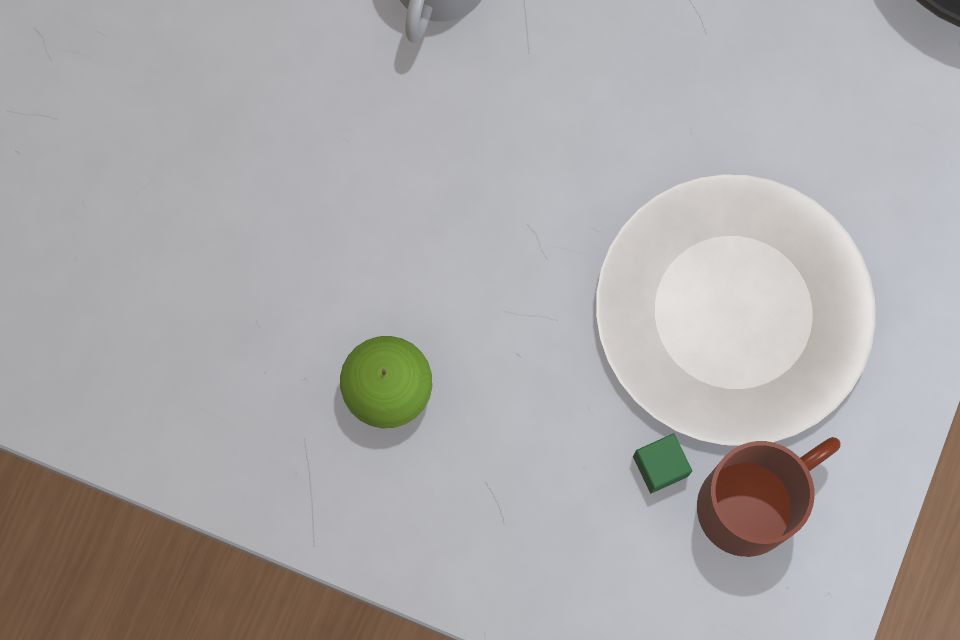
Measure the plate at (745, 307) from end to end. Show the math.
Physical size ≈ 19.8 cm
Opposite edges: (598, 324), (873, 294)
Size in pixels = √((873 - 598)² + (324 - 294)²) = 277 px
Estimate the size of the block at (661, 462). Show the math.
Physical size ≈ 3.2 cm
Opposite edges: (641, 472), (683, 453)
Size in pixels = √((683 - 641)² + (472 - 453)²) = 46 px
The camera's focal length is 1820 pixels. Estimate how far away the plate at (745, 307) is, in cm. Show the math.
Depth = focal length · physical size / size in pixels = 1820 · 19.8 / 277 = 130.1 cm
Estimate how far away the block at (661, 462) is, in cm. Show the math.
Depth = focal length · physical size / size in pixels = 1820 · 3.2 / 46 = 126.6 cm
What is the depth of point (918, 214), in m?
1.33
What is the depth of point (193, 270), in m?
1.32
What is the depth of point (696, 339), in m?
1.30
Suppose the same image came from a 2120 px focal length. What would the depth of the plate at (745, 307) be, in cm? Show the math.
Depth = focal length · physical size / size in pixels = 2120 · 19.8 / 277 = 151.5 cm
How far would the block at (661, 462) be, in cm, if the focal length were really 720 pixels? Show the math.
Depth = focal length · physical size / size in pixels = 720 · 3.2 / 46 = 50.1 cm
